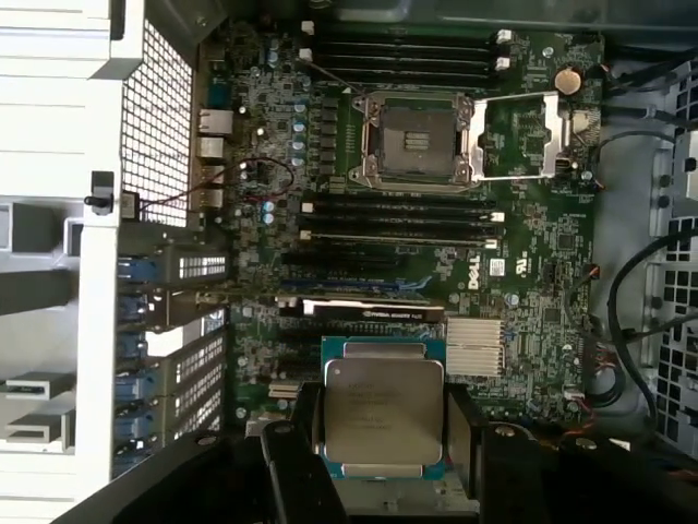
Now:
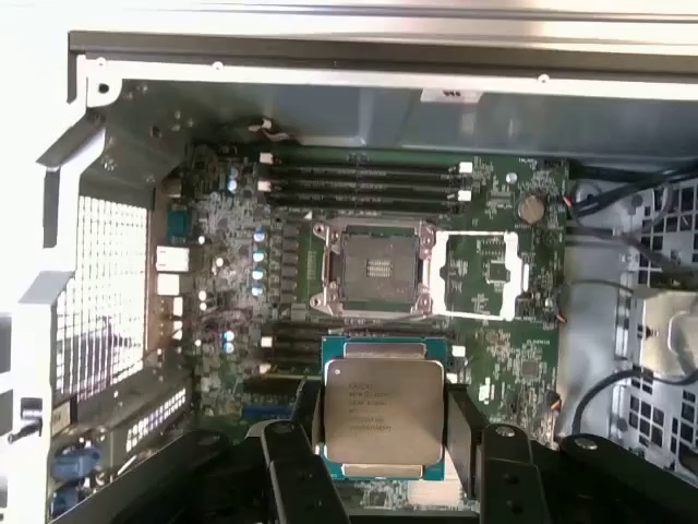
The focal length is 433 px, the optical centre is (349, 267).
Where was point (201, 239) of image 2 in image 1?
[242, 109]
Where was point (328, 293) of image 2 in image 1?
[367, 165]
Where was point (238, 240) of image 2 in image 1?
[277, 114]
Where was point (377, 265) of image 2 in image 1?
[416, 138]
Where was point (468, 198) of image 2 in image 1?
[506, 65]
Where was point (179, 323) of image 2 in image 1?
[220, 193]
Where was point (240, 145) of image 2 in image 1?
[279, 21]
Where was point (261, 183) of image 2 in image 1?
[302, 51]
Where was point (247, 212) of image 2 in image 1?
[286, 86]
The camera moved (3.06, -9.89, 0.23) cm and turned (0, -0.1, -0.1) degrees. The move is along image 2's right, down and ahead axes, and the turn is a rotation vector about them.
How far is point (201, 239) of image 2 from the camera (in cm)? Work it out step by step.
In image 1: (242, 109)
Lens distortion: small
Corrected for the turn = (242, 109) rotated by (0, 0.1, 0.1) degrees = (243, 109)
Shift in y = 109 - 239 = -130 px
Pixels from centre = 109 - 267 = -158 px
Depth = (focal length × move down - pixels from centre × move ahead) / shift = (433 × (-9.89) - (-158) × 0.23) / (-130) = (-4282.37 - (-36.34)) / (-130) = -4246.03 / (-130) = 32.7 cm
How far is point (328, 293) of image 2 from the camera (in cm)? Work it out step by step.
In image 1: (367, 165)
Lens distortion: small
Corrected for the turn = (367, 165) rotated by (0, 0.1, 0.1) degrees = (368, 165)
Shift in y = 165 - 293 = -128 px
Pixels from centre = 165 - 267 = -102 px
Depth = (focal length × move down - pixels from centre × move ahead) / shift = (433 × (-9.89) - (-102) × 0.23) / (-128) = (-4282.37 - (-23.46)) / (-128) = -4258.91 / (-128) = 33.3 cm
